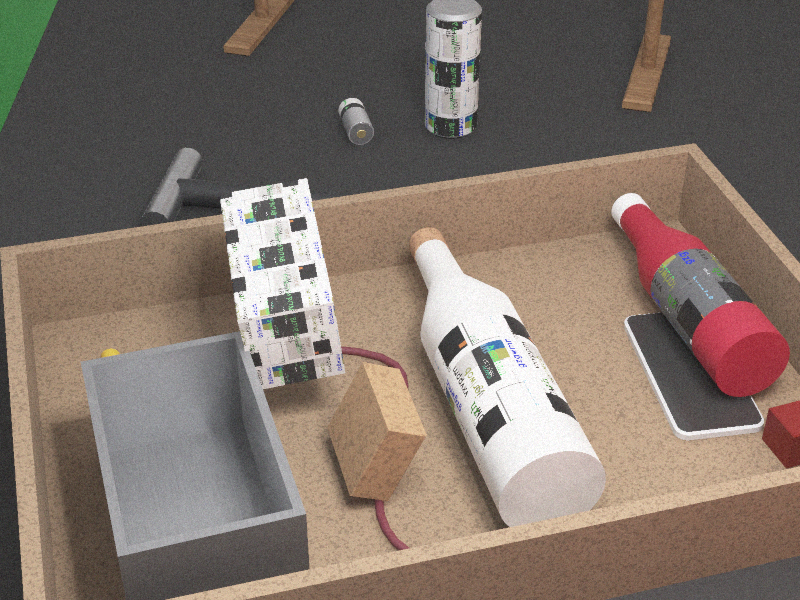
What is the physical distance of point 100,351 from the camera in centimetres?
106.5

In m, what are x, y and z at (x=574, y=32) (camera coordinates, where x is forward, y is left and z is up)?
(1.518, -0.199, 0.305)

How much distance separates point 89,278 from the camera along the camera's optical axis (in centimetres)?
108.0

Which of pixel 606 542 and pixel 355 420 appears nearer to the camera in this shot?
pixel 606 542

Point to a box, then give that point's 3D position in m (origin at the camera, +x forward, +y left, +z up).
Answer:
(281, 284), at (0.928, 0.083, 0.011)

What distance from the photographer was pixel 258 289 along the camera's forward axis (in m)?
0.926

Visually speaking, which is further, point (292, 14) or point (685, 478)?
point (292, 14)

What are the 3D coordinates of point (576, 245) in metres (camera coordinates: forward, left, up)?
(1.182, -0.157, 0.048)

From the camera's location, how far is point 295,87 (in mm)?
1416

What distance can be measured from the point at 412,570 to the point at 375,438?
0.122 metres

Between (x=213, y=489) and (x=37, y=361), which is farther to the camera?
(x=37, y=361)

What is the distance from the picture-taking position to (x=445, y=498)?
938mm

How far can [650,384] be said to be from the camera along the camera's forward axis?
103.2 cm

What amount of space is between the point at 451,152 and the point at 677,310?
0.359 m

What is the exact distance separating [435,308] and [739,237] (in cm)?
27.8

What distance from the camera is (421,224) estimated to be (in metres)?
1.138

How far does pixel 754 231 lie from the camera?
107.6 centimetres

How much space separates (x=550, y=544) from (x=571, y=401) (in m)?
0.214
